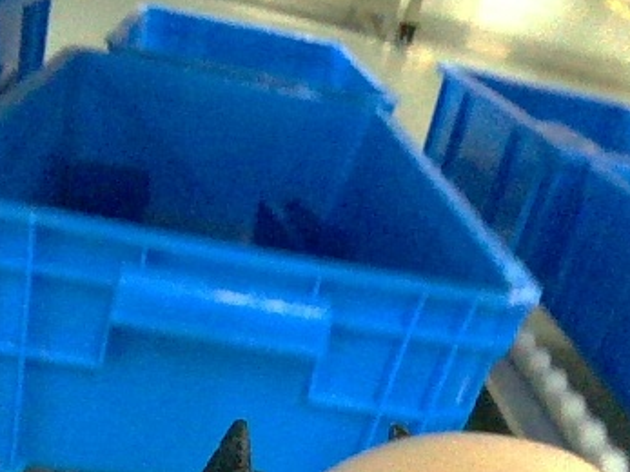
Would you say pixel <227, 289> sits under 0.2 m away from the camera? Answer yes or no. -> No.
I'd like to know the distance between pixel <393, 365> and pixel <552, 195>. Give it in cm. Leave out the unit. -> 48.9
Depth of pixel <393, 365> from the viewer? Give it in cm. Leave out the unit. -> 38.0
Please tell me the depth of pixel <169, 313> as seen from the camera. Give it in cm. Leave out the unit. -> 33.7
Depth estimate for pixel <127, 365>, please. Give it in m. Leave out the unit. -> 0.369
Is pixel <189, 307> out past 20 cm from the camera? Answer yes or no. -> Yes.
